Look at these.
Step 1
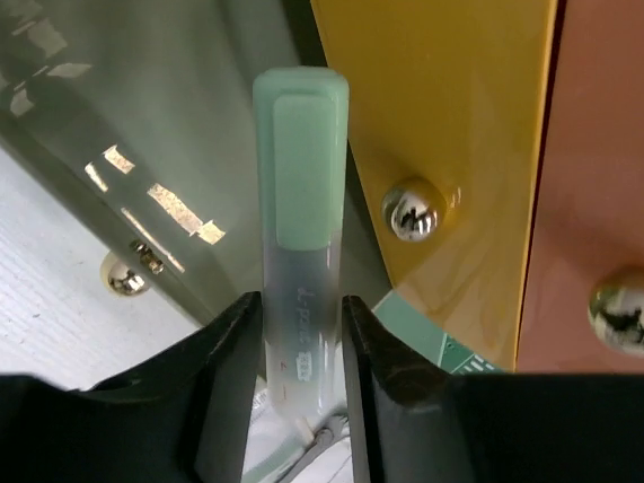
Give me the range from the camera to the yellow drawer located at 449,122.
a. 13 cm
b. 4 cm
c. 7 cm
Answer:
a. 13 cm
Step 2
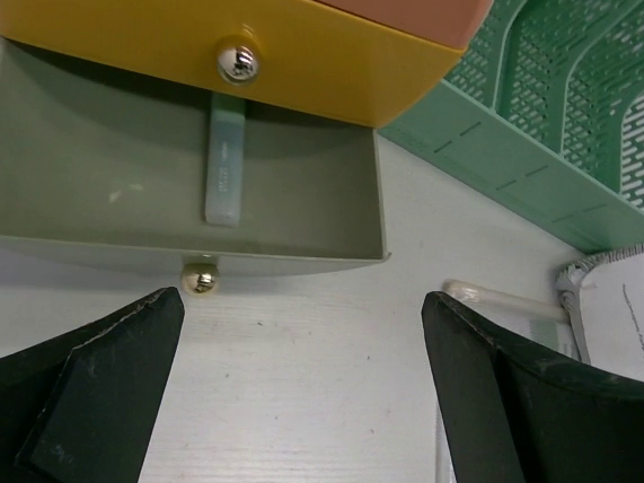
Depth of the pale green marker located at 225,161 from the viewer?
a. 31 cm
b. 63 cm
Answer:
a. 31 cm
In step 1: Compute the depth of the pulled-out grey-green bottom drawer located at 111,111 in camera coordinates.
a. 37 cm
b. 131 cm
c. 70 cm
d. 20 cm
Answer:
d. 20 cm
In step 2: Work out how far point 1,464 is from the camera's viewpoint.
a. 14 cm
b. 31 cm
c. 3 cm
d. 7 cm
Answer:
d. 7 cm
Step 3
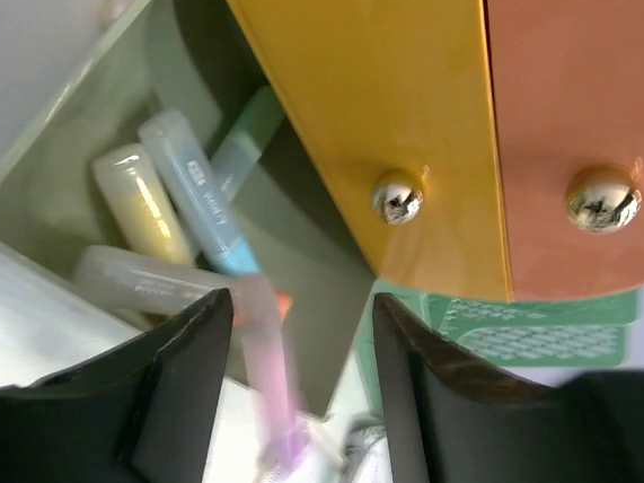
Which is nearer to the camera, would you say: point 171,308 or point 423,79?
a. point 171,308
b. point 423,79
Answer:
b. point 423,79
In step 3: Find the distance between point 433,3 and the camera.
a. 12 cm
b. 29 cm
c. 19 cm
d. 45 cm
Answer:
a. 12 cm
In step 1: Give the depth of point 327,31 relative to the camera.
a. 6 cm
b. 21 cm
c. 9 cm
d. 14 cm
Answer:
d. 14 cm
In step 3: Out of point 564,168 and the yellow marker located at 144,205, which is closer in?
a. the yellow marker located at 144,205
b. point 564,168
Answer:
b. point 564,168
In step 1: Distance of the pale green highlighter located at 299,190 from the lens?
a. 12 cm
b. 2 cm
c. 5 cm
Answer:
a. 12 cm
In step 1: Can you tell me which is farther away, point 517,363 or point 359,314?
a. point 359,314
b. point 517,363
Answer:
b. point 517,363
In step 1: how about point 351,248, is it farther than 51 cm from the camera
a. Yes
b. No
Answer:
b. No
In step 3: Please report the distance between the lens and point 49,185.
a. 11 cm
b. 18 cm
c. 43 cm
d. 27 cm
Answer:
b. 18 cm
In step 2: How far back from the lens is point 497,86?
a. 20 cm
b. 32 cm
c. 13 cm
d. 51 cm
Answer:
d. 51 cm
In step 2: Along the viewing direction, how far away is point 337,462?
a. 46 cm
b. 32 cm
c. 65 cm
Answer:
b. 32 cm
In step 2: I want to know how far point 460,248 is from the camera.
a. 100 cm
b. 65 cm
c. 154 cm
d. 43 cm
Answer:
d. 43 cm
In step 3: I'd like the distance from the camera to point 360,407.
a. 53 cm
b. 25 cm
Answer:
a. 53 cm
